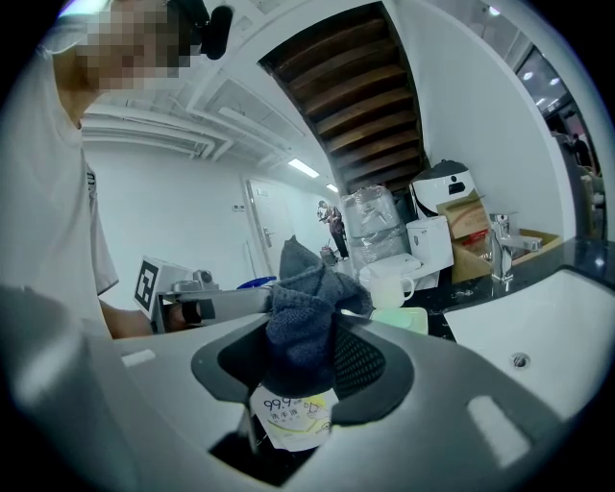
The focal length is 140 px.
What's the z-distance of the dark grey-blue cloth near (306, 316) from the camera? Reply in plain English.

Roughly 8 cm.

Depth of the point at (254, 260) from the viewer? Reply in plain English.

I'd estimate 199 cm.

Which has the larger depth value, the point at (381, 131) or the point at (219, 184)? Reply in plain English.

The point at (219, 184) is more distant.

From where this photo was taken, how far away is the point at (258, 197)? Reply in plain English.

The depth is 229 cm.

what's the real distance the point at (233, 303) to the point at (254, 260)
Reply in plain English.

Best guess: 198 cm.

